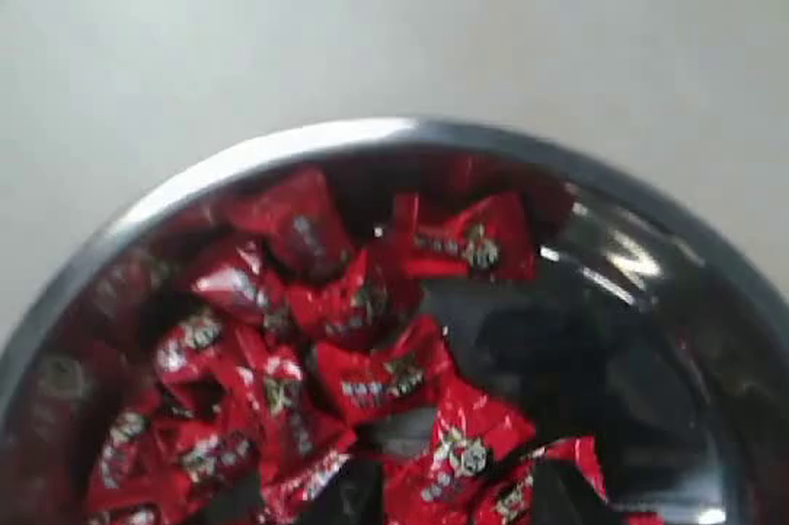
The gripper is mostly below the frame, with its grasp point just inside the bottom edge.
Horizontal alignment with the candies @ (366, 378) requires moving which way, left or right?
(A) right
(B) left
(B) left
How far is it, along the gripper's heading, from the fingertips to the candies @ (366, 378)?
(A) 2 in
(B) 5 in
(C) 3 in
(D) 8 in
(C) 3 in
